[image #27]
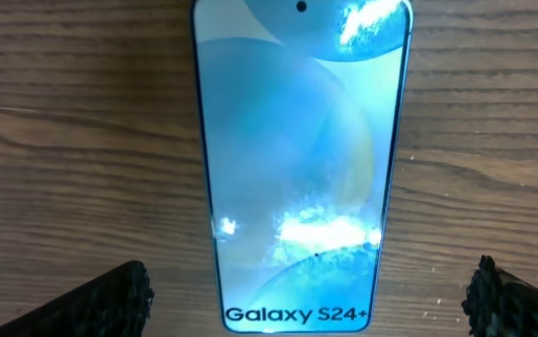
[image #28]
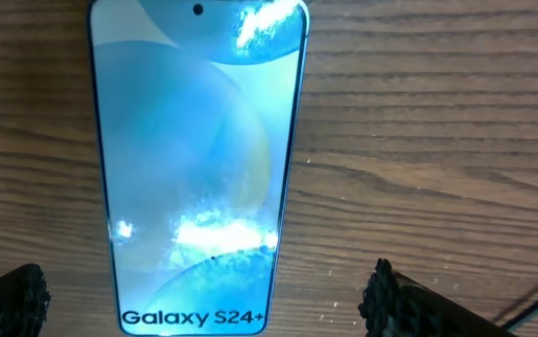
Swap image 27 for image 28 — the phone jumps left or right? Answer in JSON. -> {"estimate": "left"}
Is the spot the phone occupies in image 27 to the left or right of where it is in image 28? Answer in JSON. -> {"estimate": "right"}
